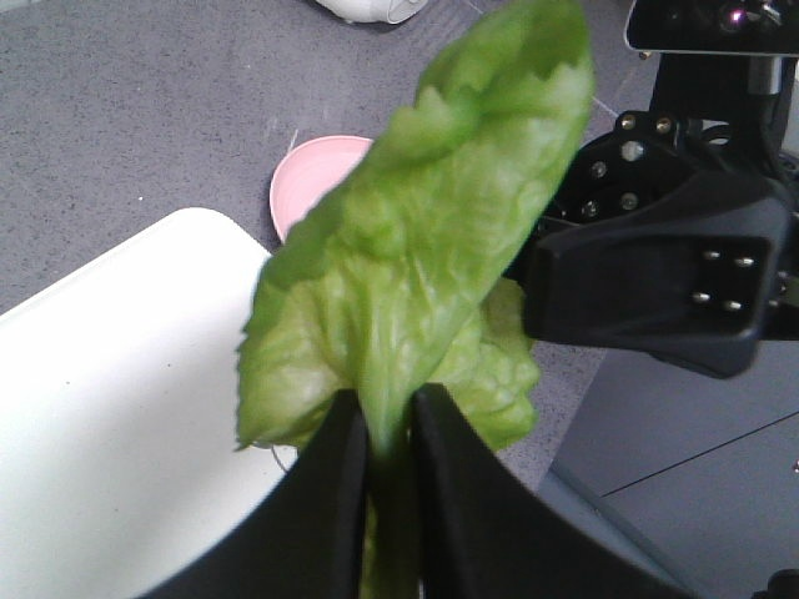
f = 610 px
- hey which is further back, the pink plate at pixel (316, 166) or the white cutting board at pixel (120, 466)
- The pink plate
